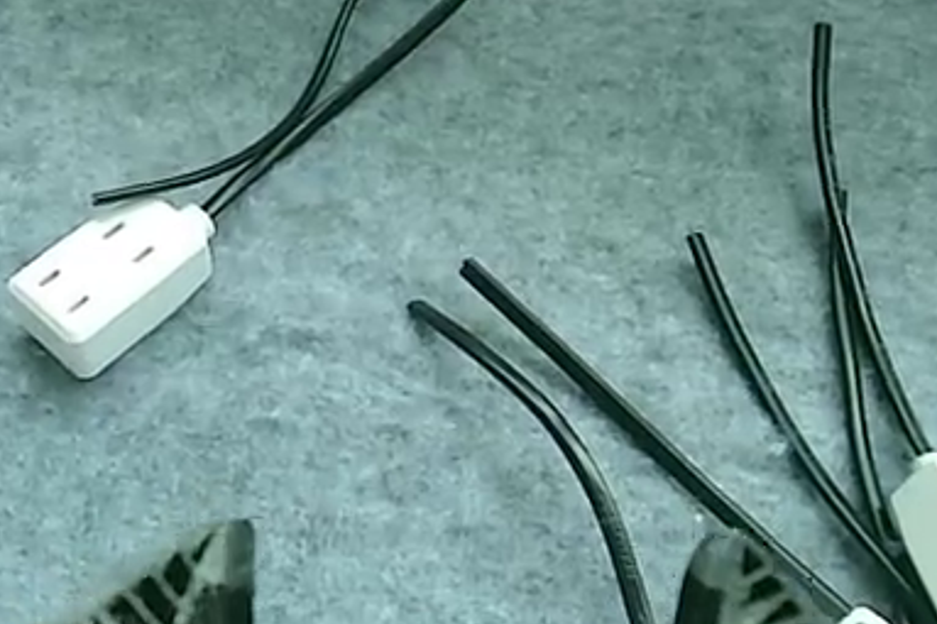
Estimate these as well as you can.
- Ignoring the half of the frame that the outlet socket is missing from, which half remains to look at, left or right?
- Left
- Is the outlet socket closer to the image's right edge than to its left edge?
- No
